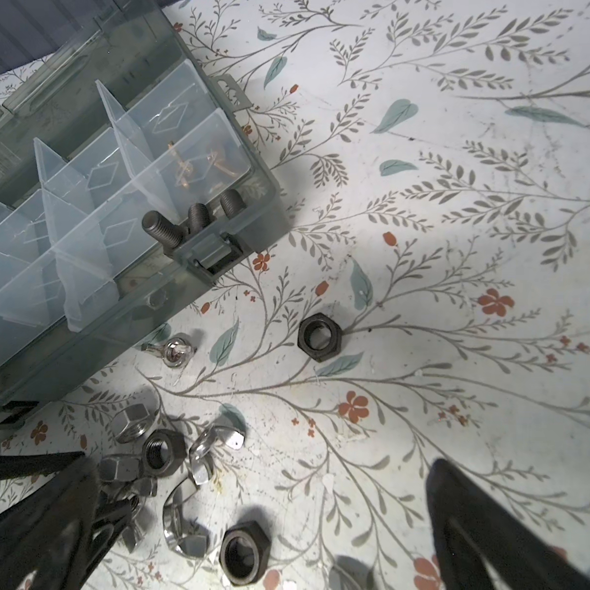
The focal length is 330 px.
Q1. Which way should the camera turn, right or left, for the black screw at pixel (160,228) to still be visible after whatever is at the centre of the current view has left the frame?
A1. left

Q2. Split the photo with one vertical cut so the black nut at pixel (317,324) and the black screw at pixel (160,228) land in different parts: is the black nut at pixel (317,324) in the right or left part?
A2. right

